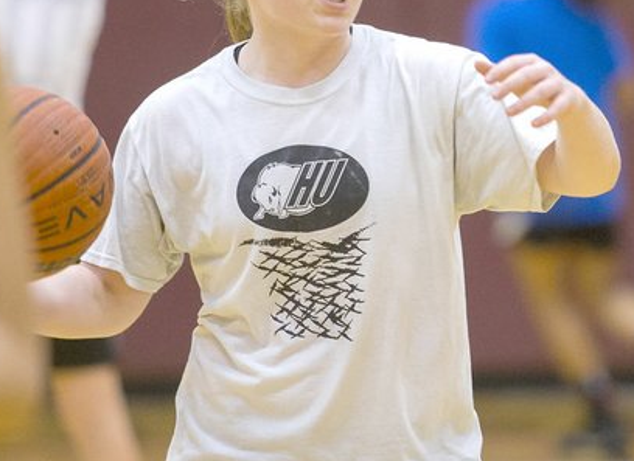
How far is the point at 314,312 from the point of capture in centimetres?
506

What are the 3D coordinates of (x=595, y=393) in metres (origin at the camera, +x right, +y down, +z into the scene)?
(1.07, 0.63, 13.90)

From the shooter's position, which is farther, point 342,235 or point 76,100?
point 76,100

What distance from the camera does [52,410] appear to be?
16182 millimetres

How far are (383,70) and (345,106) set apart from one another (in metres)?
0.12

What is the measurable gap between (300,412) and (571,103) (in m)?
0.58

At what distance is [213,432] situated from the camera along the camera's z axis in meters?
5.12

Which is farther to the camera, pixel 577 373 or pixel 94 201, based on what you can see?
pixel 577 373

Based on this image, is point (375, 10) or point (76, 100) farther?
point (375, 10)

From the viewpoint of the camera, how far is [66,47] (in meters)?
9.72

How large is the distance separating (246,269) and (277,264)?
0.16ft

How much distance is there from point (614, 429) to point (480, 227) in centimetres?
274

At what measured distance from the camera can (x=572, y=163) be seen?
504 centimetres

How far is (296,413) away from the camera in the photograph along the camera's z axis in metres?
5.03

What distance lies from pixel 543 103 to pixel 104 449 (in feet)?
13.5

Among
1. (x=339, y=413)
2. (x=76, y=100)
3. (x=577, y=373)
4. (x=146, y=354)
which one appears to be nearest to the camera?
(x=339, y=413)

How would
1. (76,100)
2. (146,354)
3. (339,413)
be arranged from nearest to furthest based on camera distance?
(339,413), (76,100), (146,354)

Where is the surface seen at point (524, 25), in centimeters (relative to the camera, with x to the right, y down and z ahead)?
(79, -78, 1376)

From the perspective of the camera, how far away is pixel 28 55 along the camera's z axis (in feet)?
31.7

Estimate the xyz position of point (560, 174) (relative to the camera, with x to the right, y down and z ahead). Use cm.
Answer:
(34, -8, 511)

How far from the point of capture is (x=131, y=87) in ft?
53.7

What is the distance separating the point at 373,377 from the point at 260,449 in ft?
0.62

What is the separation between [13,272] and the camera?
263 centimetres
